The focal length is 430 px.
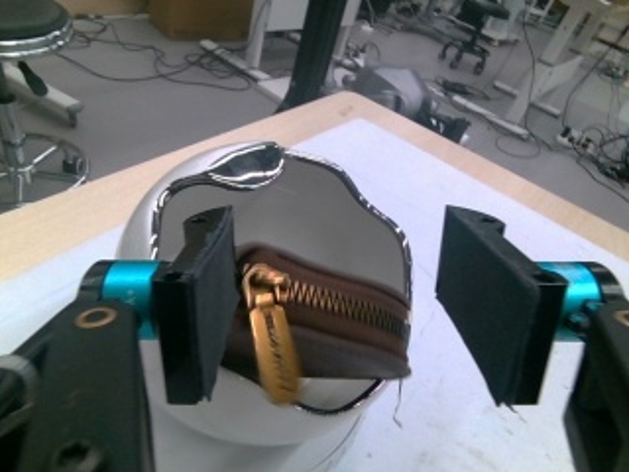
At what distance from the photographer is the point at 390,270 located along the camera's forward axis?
217 millimetres

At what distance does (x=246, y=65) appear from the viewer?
6.785 feet

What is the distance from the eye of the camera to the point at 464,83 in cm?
281.8

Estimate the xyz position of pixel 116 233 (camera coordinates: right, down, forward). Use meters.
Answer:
(-0.136, -0.002, 0.289)

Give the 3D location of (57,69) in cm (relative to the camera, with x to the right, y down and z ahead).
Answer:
(-102.1, -66.1, 165.3)

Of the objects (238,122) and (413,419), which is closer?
(413,419)

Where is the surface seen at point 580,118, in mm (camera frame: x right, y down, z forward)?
(1661, -731, 2702)

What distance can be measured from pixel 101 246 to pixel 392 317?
0.214m

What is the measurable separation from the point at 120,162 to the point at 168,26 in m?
1.158

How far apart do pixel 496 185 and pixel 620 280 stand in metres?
0.164

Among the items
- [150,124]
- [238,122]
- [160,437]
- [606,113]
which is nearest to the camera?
[160,437]

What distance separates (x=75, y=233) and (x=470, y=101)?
8.688 ft

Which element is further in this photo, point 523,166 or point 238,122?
point 523,166

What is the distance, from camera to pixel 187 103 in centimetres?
172.3

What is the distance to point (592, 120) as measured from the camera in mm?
2684

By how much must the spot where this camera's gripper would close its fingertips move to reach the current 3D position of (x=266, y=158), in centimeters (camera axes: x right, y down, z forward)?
(-2.7, -4.1, 6.9)

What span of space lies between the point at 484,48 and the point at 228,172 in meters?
3.591

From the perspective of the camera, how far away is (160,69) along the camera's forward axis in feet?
6.137

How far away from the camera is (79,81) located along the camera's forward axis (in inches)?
64.04

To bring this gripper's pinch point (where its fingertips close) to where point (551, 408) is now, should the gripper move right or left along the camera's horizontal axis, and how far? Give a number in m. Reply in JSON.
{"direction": "right", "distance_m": 0.145}

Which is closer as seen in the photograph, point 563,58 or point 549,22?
point 563,58

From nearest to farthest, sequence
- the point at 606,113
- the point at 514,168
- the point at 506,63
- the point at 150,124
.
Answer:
1. the point at 150,124
2. the point at 514,168
3. the point at 606,113
4. the point at 506,63

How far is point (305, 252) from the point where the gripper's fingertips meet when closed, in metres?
0.132

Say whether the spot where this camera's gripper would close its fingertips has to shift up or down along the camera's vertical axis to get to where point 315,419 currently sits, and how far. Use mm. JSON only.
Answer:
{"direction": "down", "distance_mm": 60}

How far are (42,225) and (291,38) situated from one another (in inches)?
99.89

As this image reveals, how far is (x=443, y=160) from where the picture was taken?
53.4 cm

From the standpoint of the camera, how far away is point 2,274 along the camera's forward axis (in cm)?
26.0
